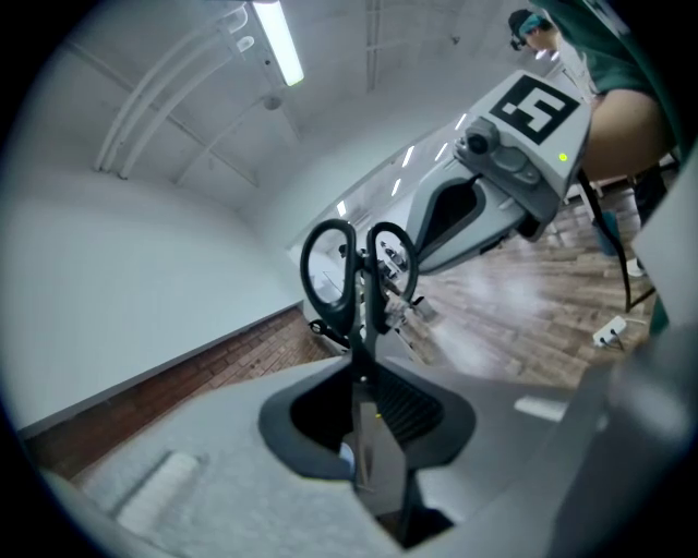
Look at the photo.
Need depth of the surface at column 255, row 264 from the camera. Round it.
162cm.
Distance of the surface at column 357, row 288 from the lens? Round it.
10cm.
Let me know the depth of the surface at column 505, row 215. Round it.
9cm.
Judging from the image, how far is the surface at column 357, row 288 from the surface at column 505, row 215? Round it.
12cm.
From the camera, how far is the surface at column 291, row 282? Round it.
206cm.
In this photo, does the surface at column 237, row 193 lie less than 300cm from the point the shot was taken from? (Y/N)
Y.
